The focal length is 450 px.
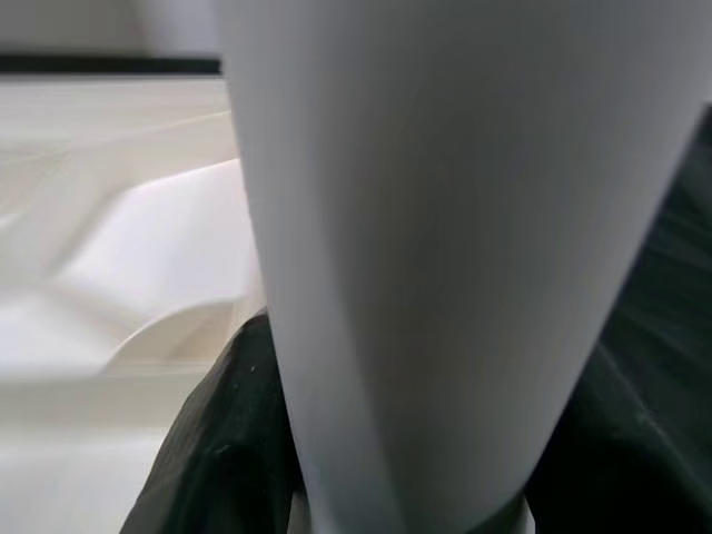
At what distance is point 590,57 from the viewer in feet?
0.152

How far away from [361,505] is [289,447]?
12 millimetres

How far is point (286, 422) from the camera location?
6.1 centimetres

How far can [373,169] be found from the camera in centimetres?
5.2

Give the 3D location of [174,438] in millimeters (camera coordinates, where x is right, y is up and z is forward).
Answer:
(-23, -23, 58)

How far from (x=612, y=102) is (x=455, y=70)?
0.059ft

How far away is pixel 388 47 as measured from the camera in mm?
47

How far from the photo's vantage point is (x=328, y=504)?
61 mm

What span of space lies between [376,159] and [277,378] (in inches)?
1.27

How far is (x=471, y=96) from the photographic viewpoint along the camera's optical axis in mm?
48

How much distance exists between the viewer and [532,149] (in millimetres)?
50

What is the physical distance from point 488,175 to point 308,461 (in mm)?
44

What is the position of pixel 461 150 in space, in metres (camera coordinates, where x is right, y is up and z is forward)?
(0.012, 0.012, 0.050)

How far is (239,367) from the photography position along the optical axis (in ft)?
0.205

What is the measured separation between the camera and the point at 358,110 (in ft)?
0.163

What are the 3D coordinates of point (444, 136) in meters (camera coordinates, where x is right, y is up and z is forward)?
(0.010, 0.014, 0.050)
